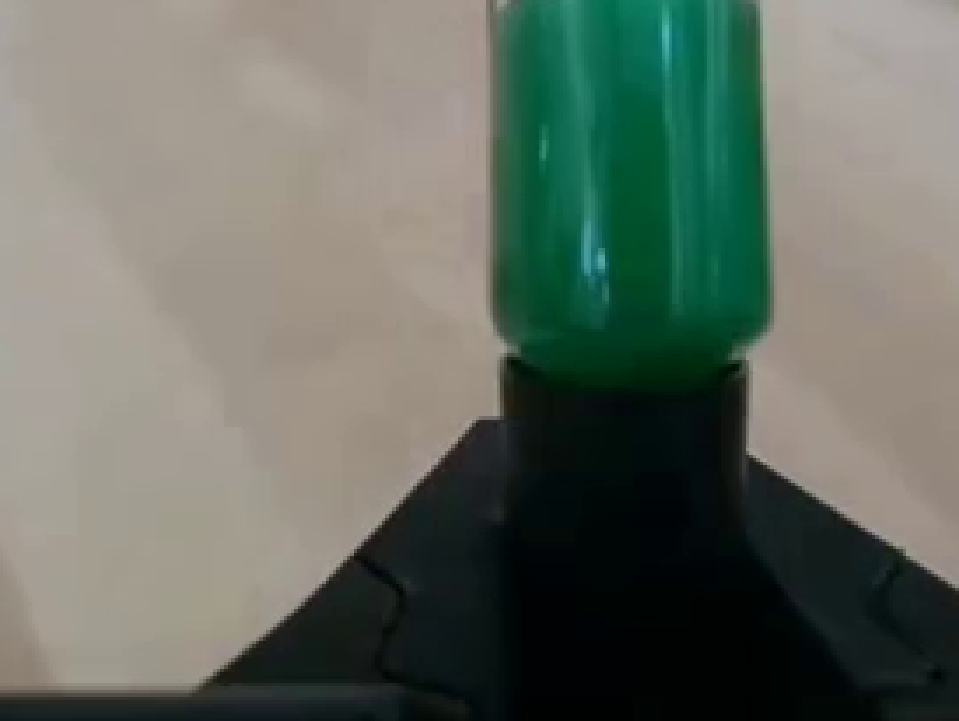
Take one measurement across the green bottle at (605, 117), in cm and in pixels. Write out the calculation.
Physical size ≈ 1.7 cm
Endpoints: (493, 120), (756, 114)
Apparent size = sqrt((756 - 493)^2 + (120 - 114)^2) = 263 px
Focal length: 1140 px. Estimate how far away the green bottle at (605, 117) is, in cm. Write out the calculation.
Distance = focal length * physical size / apparent size = 1140 * 1.7 / 263 = 7.4 cm
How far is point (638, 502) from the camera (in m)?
0.074
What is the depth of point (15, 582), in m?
0.187
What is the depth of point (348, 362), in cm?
22.1
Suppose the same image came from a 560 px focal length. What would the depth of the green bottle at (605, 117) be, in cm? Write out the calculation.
Distance = focal length * physical size / apparent size = 560 * 1.7 / 263 = 3.6 cm
